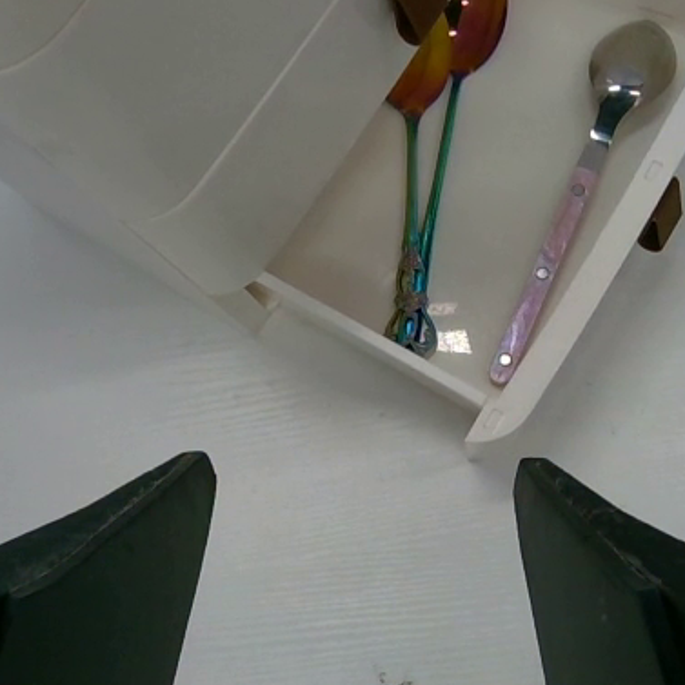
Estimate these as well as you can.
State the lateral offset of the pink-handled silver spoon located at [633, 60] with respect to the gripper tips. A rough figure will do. 5 inches to the right.
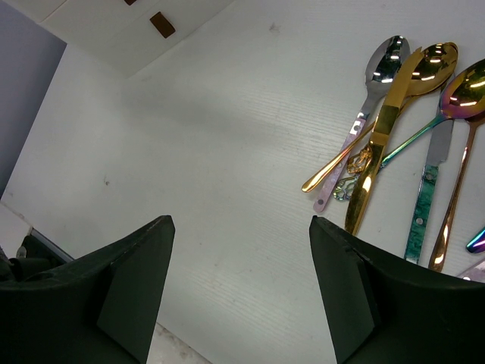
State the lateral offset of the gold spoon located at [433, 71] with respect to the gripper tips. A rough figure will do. 8 inches to the right.
